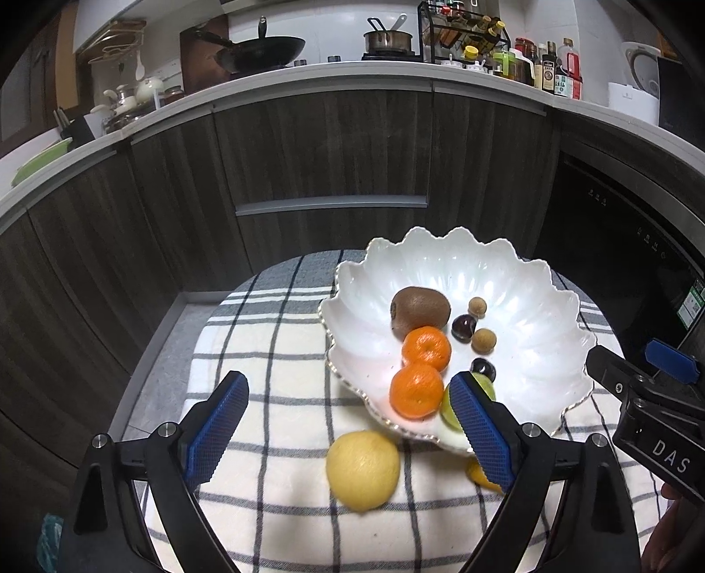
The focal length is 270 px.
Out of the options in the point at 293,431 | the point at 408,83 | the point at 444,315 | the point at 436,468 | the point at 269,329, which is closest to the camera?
the point at 436,468

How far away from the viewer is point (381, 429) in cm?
21.8

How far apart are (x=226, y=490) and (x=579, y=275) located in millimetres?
855

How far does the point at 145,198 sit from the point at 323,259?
79.5cm

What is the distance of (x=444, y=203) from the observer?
2.461 ft

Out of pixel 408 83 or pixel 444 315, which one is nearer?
pixel 444 315

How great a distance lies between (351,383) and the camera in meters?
0.198

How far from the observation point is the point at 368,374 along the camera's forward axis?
0.813 feet

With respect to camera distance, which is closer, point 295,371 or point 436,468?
point 436,468

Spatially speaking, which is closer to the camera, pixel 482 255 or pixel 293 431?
pixel 293 431

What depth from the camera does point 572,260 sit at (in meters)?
0.583

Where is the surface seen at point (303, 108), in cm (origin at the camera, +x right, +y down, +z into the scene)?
(-12.4, -46.3, 59.1)

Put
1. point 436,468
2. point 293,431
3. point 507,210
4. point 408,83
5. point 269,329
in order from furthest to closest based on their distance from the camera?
point 507,210 → point 408,83 → point 269,329 → point 293,431 → point 436,468

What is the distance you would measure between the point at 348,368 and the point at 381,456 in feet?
0.270

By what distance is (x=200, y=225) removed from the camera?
2.652 feet

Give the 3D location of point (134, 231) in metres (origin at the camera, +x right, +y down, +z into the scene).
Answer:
(-0.758, -0.203, 0.712)

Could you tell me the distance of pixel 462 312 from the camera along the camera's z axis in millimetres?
316

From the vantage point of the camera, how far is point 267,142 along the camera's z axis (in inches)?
25.48

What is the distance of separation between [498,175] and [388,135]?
1.129 ft

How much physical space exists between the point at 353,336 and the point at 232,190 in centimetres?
68.7

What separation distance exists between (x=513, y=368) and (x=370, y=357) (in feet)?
0.517

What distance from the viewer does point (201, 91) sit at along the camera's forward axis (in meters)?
0.511

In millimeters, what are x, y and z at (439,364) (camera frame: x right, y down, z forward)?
(78, 69, 228)
